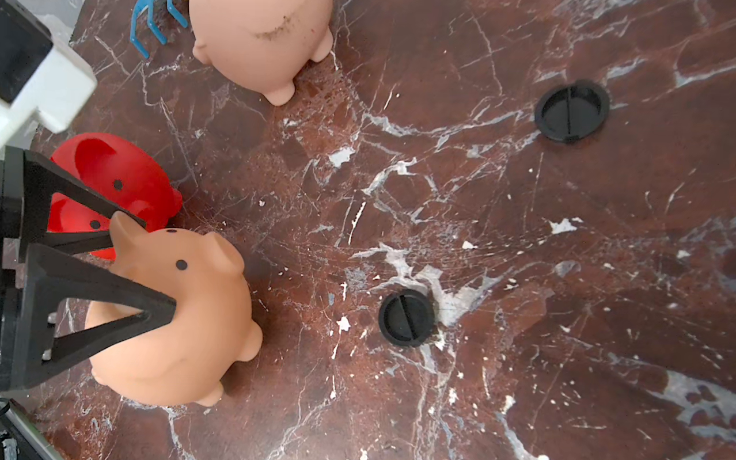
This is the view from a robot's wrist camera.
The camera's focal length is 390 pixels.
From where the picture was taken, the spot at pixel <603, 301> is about 23.3 cm away.
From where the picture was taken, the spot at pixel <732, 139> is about 24.0 cm away.
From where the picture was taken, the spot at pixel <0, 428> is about 35.9 cm away.
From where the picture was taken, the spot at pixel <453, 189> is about 28.0 cm away.
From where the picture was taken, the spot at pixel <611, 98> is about 26.5 cm away.
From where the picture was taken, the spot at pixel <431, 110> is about 30.4 cm away.
